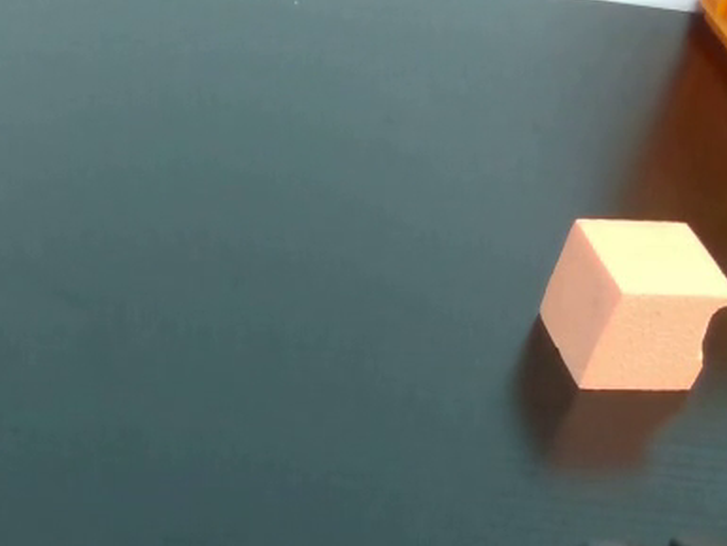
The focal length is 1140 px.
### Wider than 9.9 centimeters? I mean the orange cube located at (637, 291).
no

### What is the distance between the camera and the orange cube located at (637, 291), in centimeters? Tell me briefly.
Around 31.8 centimeters.

